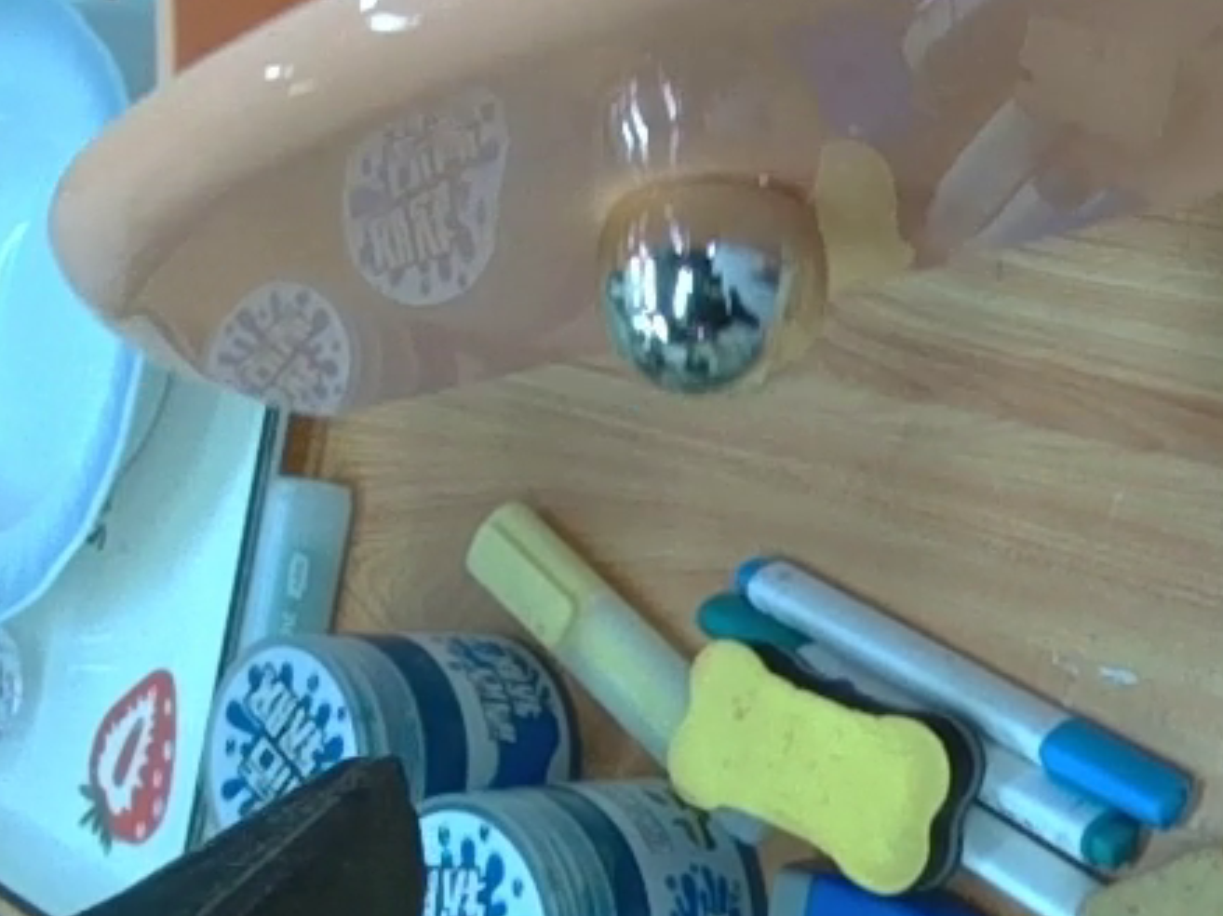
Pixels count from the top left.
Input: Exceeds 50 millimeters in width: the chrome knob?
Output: nope
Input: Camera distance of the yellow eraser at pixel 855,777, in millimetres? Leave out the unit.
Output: 382
